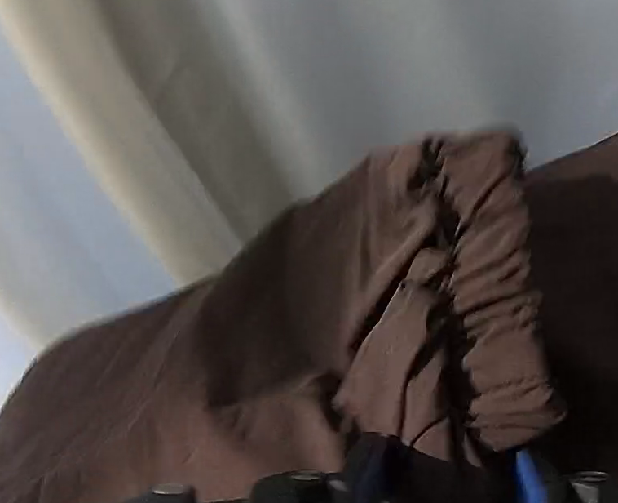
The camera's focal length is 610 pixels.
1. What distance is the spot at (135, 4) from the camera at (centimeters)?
41.9 cm.
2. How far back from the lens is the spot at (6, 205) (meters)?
0.504 m.
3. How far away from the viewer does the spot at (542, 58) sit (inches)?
15.5 in.
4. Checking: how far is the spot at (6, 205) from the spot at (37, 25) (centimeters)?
17.3 cm.
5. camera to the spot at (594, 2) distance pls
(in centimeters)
36.5 cm.
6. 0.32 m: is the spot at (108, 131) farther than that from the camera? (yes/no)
Yes.
